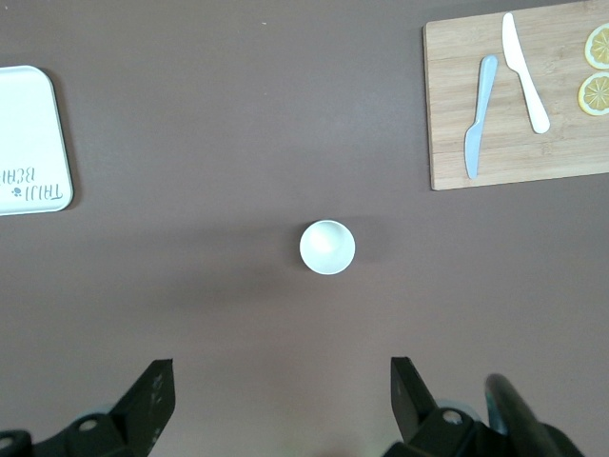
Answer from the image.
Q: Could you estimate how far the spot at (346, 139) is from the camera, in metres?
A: 0.562
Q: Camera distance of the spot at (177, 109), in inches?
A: 22.1
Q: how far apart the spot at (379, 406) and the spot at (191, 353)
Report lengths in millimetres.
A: 339
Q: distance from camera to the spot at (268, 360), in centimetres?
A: 63.1
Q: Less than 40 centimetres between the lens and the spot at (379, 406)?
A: no
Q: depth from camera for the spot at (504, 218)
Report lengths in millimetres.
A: 574
